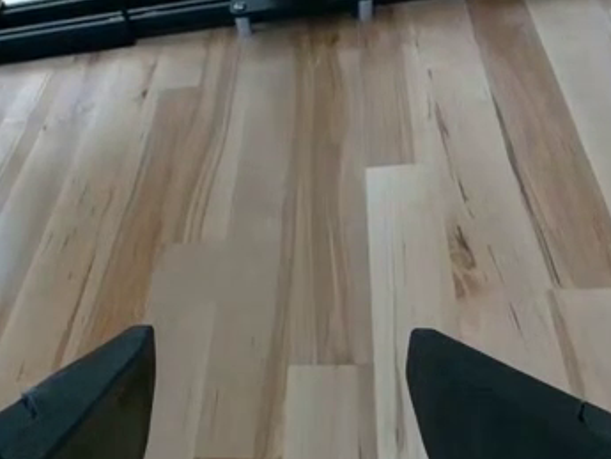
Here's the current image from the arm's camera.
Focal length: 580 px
Prompt: Work out how far pixel (x=332, y=204) is from the camera's viewpoint. Use meters. Just the number.
Response: 0.366

Prompt: In this photo, does pixel (x=280, y=94) lie less than 0.81 metres from the point the shot was taken from?
Response: yes

Prompt: In three-dimensional space, how far apart are pixel (x=2, y=13) and pixel (x=231, y=231) in meters? Just the number.
Response: 0.404

Prompt: Pixel (x=163, y=149) is how far from the camera in meters? Just the number.
Response: 0.423

Prompt: how far past pixel (x=379, y=311) is pixel (x=177, y=0), depth-wise
Use meters. Just the number.
Response: 0.244

